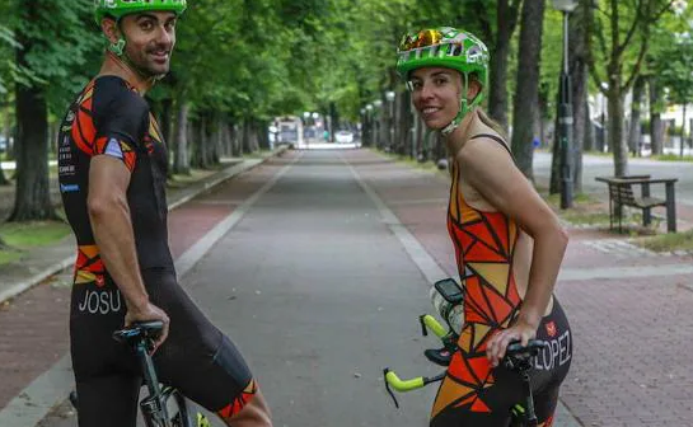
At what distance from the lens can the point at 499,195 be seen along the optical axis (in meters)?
2.93

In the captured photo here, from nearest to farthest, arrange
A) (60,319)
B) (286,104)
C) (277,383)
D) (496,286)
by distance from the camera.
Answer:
(496,286), (277,383), (60,319), (286,104)

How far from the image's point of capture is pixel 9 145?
69.3 meters

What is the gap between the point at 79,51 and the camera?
1806cm

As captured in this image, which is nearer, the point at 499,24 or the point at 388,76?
the point at 499,24

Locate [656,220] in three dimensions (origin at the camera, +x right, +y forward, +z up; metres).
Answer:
(5.05, 18.92, -0.11)

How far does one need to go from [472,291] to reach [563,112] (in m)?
19.9

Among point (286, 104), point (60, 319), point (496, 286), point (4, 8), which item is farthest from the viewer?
point (286, 104)

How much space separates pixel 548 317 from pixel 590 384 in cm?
407

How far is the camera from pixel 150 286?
3.16 meters

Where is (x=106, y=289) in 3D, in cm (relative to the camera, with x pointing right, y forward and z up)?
(-65, 315, -20)

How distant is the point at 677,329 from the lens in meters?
8.86

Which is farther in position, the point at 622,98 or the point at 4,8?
the point at 622,98

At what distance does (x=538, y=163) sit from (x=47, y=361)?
47.9 meters

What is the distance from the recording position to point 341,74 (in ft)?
228

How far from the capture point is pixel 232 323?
9577 millimetres

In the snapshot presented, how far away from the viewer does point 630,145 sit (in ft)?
204

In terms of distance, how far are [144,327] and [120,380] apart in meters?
0.29

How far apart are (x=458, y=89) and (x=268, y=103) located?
2004 inches

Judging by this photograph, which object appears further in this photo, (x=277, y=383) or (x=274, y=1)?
(x=274, y=1)

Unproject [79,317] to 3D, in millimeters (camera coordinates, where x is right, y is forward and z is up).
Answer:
(-730, 3193, -283)

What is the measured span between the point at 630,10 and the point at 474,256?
25603mm

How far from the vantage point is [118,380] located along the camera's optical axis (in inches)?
128
